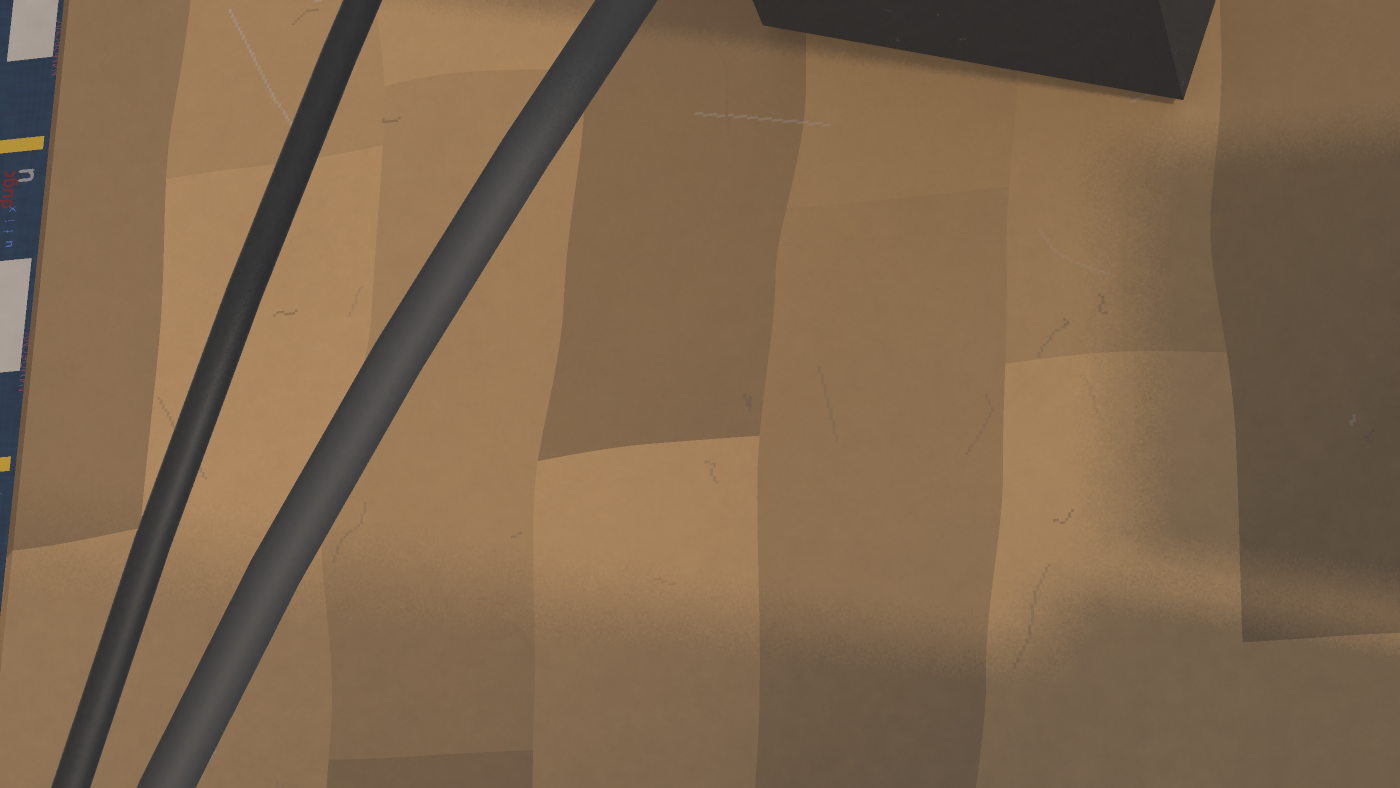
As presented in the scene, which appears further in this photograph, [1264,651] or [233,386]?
[233,386]

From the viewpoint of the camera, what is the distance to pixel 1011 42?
70.7 centimetres

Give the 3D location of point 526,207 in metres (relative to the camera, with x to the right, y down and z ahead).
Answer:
(-0.031, -0.034, 0.729)

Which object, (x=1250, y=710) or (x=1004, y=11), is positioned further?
(x=1004, y=11)

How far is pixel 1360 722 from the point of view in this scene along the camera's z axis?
0.650 metres

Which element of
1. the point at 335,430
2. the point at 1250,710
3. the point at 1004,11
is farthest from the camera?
the point at 1004,11

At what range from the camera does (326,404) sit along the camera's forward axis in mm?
721

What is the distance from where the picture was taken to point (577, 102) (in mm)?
390

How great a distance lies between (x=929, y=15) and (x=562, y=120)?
1.068ft

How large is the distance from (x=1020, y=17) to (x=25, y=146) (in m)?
1.135

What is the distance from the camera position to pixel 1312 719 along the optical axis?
652 mm

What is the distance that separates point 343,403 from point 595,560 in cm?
31.1

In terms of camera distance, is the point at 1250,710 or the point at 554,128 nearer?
the point at 554,128

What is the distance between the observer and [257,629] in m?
0.384

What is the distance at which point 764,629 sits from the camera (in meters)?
0.681

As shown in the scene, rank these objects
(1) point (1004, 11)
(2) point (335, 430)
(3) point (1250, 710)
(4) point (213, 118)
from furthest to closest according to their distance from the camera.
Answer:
(4) point (213, 118) → (1) point (1004, 11) → (3) point (1250, 710) → (2) point (335, 430)

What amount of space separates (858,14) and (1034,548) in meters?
0.105

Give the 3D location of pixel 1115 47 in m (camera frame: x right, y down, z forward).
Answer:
(0.071, -0.060, 0.697)

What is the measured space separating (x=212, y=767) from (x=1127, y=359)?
171 mm

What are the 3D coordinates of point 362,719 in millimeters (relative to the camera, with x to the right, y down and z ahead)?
(-58, 56, 691)

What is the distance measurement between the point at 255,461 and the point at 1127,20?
17.2cm

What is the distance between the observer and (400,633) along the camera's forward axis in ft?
2.286

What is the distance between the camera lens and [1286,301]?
2.251 ft
